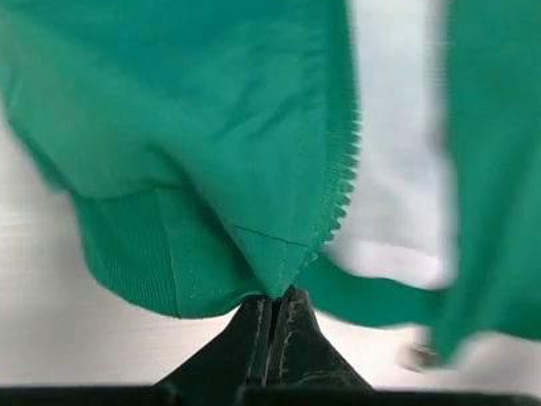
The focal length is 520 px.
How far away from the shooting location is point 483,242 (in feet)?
1.193

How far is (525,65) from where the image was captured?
0.346 meters

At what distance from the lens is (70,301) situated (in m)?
0.268

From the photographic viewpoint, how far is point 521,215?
365 millimetres

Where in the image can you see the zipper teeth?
(348, 171)

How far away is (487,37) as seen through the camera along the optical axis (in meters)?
0.332

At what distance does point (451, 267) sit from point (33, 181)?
267 mm

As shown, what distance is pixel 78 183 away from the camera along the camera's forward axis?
226mm

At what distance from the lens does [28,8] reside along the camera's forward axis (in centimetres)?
22.3

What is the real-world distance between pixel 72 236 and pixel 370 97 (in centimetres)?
18.0

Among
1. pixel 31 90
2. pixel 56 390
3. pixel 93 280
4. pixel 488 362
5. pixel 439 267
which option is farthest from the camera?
pixel 488 362

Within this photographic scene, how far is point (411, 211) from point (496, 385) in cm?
20.3

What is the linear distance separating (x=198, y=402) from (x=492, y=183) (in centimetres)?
33.5

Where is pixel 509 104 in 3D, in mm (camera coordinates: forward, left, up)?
(348, -162, 67)

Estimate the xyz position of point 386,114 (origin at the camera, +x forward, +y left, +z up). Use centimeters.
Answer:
(30.9, -6.9, 5.2)

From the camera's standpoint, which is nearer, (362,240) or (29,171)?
(29,171)

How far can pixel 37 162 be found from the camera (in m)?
0.252

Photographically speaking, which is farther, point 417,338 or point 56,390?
point 417,338
